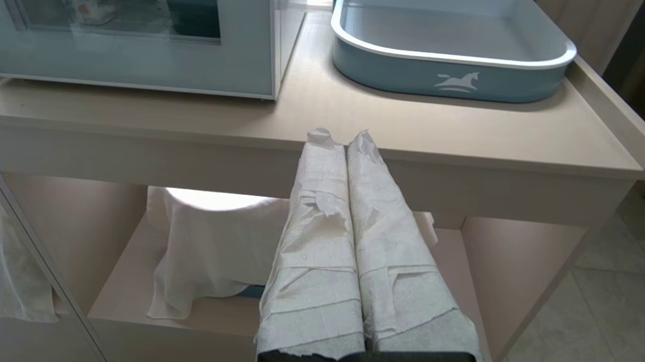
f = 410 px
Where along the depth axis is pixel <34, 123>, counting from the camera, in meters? 0.474 m
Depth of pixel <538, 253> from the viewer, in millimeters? 677 mm
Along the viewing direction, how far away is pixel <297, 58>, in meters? 0.621 m
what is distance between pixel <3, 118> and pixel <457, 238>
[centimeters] 94.3 cm
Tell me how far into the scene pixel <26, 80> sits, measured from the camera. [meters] 0.529 m
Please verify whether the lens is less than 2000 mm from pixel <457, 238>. yes
